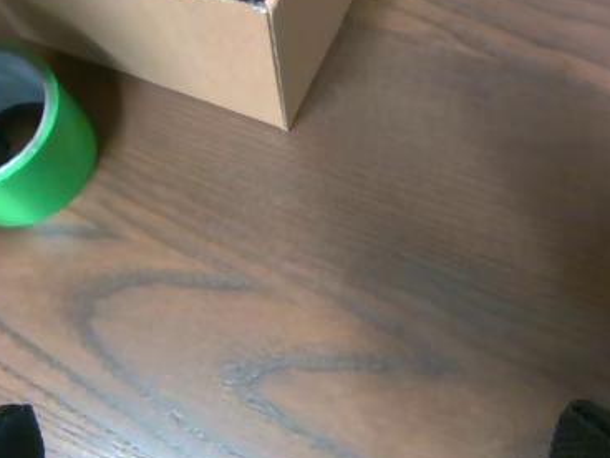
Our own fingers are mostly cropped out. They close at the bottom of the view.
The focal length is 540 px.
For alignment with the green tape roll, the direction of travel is left.
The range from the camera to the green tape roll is 279 mm.
